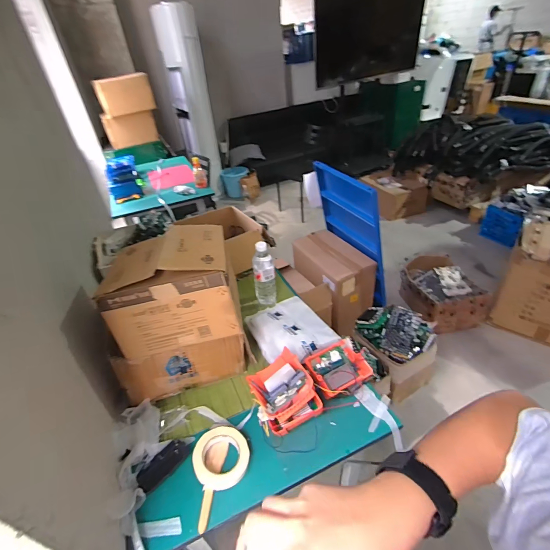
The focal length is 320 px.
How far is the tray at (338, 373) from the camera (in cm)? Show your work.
Edge pixels: (314, 382), (360, 352)
Actual size: about 13.9 cm
Apparent size = sqrt((360 - 314)^2 + (382 - 352)^2) = 55 px
Distance from the camera = focal length * actual size / apparent size = 320 * 13.9 / 55 = 80.9 cm
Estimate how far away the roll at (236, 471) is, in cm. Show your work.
Edge pixels: (221, 425), (221, 491)
Actual size: about 14.1 cm
Apparent size = 491 - 425 = 66 px
Distance from the camera = focal length * actual size / apparent size = 320 * 14.1 / 66 = 68.4 cm
